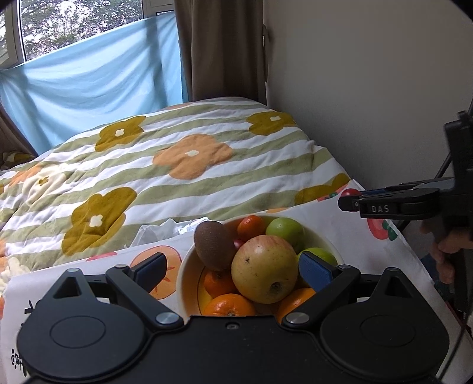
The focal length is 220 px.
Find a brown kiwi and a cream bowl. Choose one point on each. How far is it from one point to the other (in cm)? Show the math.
Brown kiwi: at (213, 246), depth ≈ 24.1 cm
Cream bowl: at (185, 275), depth ≈ 24.4 cm
Gap across the image ≈ 5.0 cm
Depth gap = 24.4 - 24.1 = 0.3 cm
Distance = √(gap across the image² + depth gap²) = √(5.0² + 0.3²) = 5.0 cm
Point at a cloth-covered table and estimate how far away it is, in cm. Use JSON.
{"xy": [384, 254], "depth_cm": 27.1}
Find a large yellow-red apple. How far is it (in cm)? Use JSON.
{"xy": [264, 269], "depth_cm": 20.0}
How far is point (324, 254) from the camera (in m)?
0.224
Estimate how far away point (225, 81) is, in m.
1.242
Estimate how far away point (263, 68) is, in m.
1.171
